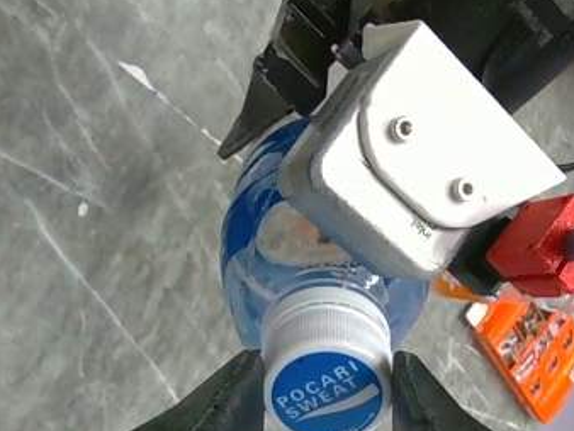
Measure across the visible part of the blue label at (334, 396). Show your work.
Physical span ≈ 2.4 cm
Opposite edges: (272, 396), (382, 396)
Span in pixels = 382 − 272 = 110 px
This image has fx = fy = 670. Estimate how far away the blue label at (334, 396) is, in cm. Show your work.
Depth = focal length × physical span / span in pixels = 670 × 2.4 / 110 = 14.6 cm
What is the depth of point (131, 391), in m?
0.453
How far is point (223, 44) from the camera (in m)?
0.428
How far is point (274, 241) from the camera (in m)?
0.177
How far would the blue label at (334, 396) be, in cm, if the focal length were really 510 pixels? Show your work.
Depth = focal length × physical span / span in pixels = 510 × 2.4 / 110 = 11.1 cm
